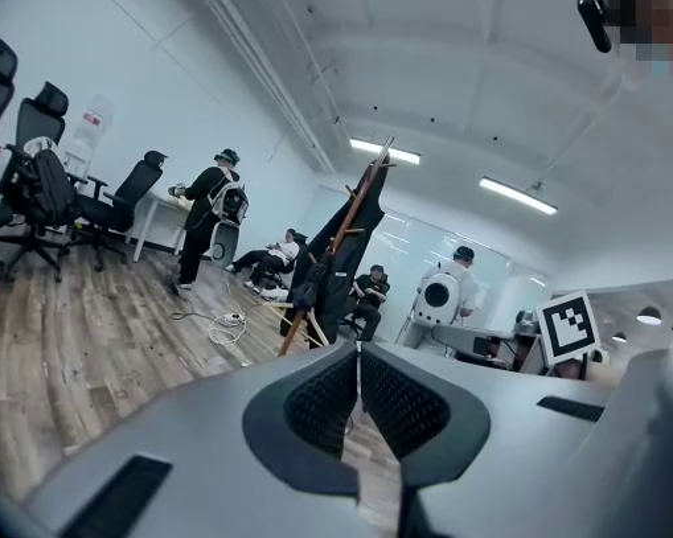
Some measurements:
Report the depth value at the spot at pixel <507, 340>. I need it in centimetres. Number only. 17.4
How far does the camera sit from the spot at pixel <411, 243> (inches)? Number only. 152.6
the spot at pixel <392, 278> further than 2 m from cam yep
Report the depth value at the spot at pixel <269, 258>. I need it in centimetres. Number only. 349.6
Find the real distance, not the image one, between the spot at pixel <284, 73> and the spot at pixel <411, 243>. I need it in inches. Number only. 153.9
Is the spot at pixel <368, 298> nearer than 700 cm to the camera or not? yep
